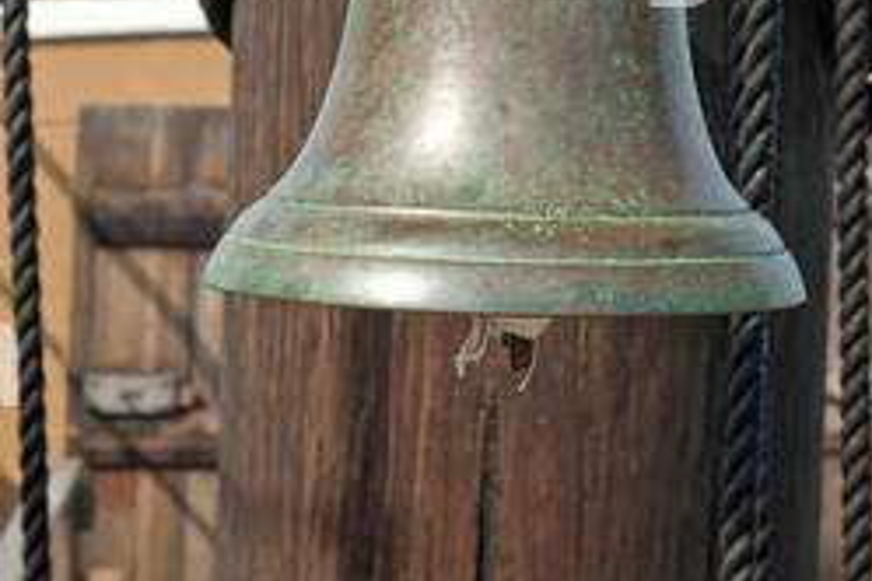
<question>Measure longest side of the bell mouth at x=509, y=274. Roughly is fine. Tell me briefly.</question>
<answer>About 0.3 m, I think.</answer>
